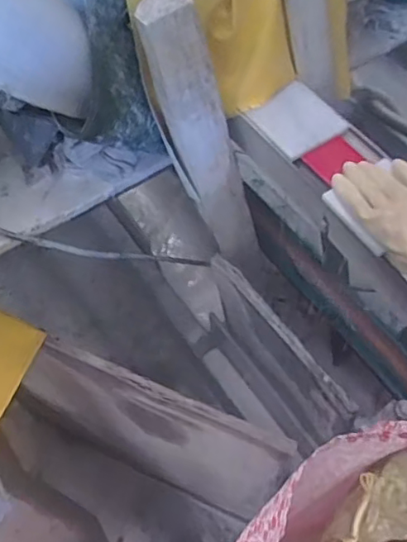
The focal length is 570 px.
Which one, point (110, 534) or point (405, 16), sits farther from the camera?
point (110, 534)

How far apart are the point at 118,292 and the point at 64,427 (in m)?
0.396

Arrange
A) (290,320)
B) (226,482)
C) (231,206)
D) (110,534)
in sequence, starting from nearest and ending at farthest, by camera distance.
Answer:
1. (231,206)
2. (226,482)
3. (110,534)
4. (290,320)

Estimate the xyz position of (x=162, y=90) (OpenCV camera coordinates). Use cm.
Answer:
(-5.0, -21.9, 68.1)

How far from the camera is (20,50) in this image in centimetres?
54.4

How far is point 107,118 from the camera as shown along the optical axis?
0.644 metres

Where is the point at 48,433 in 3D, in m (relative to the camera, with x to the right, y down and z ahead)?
(-0.338, 0.353, 1.263)

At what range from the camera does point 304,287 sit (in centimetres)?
98.7

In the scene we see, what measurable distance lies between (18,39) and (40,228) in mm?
298

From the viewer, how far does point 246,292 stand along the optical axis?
2.750 feet

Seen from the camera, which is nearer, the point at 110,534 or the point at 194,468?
the point at 194,468

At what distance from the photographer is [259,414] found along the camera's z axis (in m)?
1.183

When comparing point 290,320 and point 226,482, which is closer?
point 226,482

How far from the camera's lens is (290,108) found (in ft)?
2.613

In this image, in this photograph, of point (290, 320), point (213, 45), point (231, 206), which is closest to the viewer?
point (213, 45)

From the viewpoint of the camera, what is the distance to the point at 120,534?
1.226 meters

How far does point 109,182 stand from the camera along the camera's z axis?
0.810 meters

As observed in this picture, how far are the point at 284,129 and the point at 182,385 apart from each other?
0.811m

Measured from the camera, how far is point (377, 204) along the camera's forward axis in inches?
26.42

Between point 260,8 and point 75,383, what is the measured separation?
0.614 m

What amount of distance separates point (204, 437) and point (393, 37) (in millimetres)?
742

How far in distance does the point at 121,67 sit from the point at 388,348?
579mm

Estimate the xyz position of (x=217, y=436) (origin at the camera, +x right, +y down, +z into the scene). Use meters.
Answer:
(0.020, 0.227, 0.801)
